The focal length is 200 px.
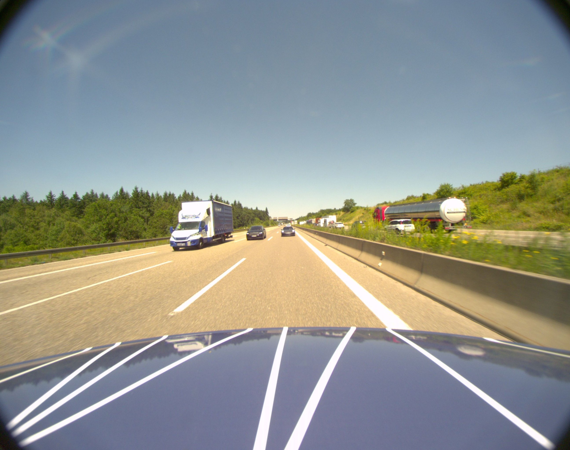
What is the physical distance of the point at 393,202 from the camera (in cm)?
6716

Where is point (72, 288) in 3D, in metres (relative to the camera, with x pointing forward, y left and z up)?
(6.03, 6.44, -1.85)

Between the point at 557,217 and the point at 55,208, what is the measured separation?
10894 centimetres

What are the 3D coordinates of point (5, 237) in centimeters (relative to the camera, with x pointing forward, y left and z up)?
(4947, 6937, -256)

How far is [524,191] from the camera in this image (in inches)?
1036

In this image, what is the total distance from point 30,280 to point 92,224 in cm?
6748

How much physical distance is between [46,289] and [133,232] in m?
76.6

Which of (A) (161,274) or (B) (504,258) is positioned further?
(A) (161,274)

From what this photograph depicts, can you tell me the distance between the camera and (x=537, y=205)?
74.8 feet

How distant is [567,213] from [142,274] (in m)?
34.2

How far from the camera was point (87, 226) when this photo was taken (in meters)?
62.5

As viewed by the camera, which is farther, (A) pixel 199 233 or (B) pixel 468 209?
(B) pixel 468 209

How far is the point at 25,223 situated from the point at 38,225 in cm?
600

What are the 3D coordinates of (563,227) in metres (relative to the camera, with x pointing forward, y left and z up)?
(16.66, -23.13, -0.05)

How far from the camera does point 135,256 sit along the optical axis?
44.4ft

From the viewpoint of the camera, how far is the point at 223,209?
19508 mm

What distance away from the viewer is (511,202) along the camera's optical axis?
24.9 metres

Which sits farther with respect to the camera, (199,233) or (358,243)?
(199,233)

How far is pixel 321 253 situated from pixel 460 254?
6.81m

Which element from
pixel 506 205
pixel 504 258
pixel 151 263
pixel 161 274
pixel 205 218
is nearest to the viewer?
pixel 504 258

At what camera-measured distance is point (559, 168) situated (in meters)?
26.4

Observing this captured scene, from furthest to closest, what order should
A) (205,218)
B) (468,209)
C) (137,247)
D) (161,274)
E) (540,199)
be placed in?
(540,199)
(137,247)
(468,209)
(205,218)
(161,274)

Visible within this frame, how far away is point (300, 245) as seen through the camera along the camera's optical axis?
15.8m
